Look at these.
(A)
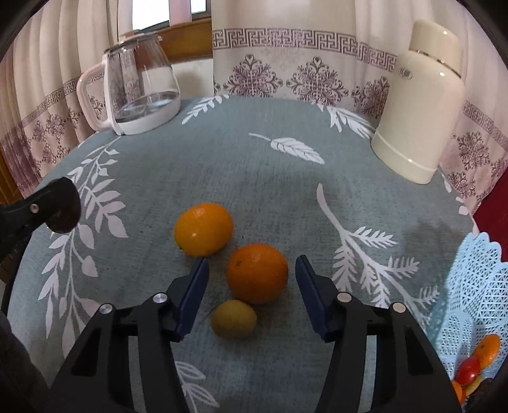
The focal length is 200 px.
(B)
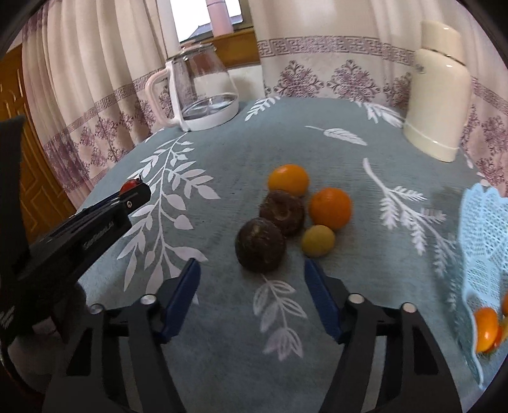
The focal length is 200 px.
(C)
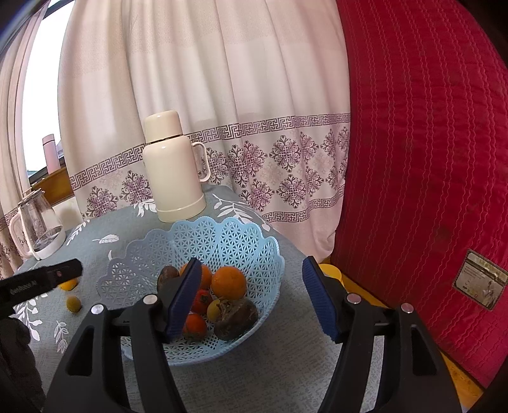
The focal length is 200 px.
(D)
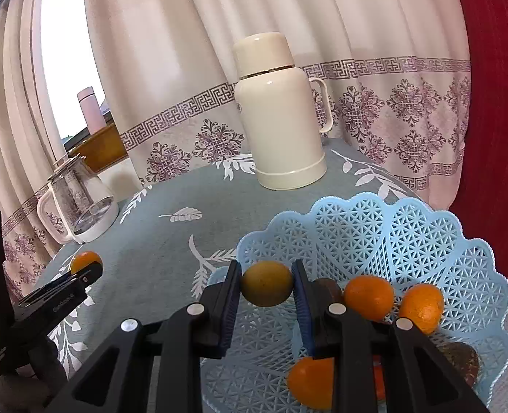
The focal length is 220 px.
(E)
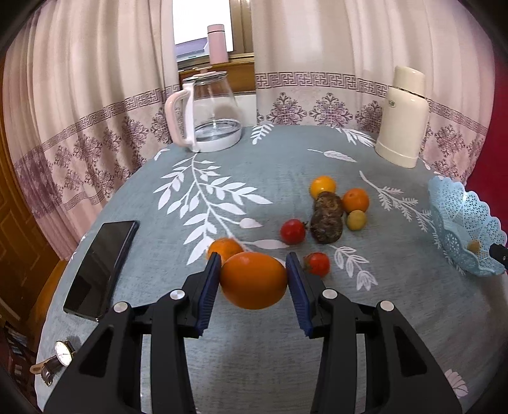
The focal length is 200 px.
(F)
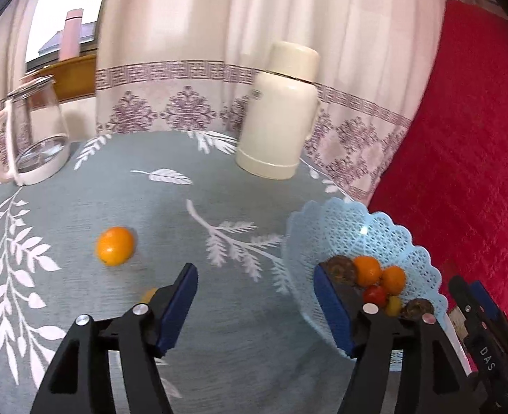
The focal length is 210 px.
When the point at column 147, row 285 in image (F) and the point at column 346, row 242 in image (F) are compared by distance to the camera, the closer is the point at column 147, row 285 in image (F).
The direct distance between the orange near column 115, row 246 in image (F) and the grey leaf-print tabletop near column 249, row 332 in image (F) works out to one hundred fifty millimetres.
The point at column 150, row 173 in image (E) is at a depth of three hundred seventy-seven millimetres.
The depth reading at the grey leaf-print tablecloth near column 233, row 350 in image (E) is one hundred thirty-four millimetres.
